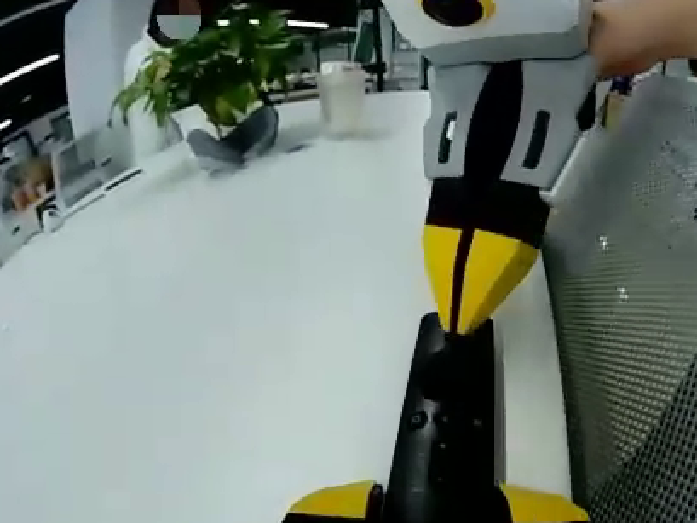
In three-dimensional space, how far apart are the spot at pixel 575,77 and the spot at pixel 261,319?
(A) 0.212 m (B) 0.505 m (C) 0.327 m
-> A
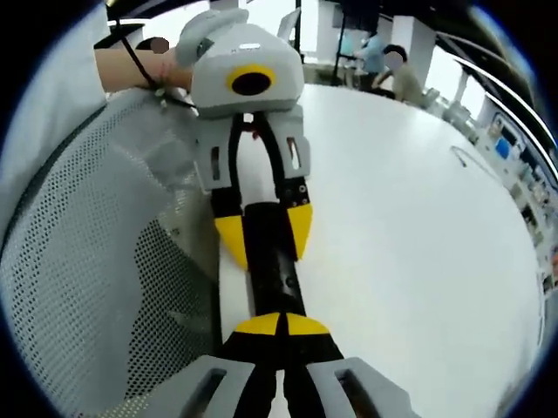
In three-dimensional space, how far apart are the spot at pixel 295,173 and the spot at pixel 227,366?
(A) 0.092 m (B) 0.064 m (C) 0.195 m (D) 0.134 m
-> D
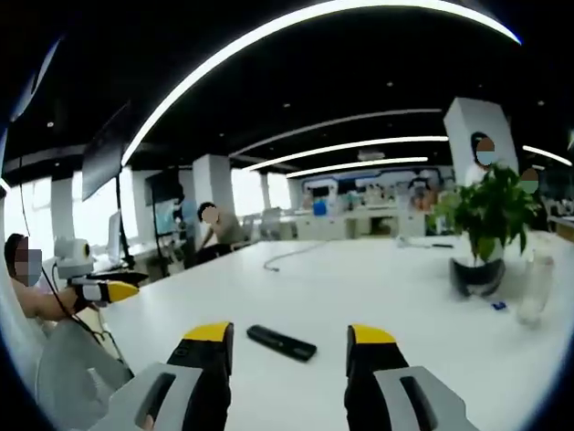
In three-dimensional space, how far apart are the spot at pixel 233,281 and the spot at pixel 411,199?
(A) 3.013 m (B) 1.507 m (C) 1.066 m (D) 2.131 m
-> A
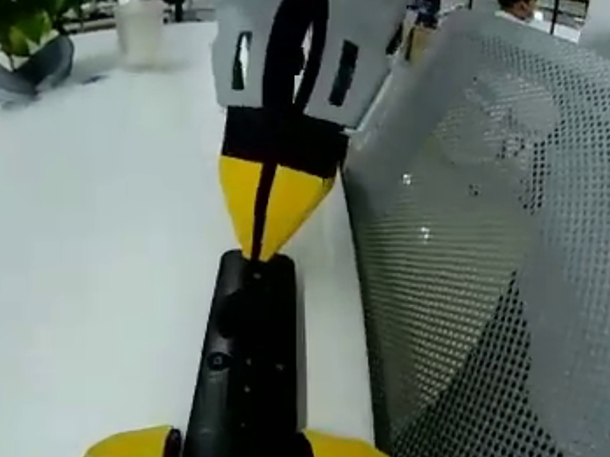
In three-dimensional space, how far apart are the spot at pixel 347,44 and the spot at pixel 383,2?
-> 0.022 m
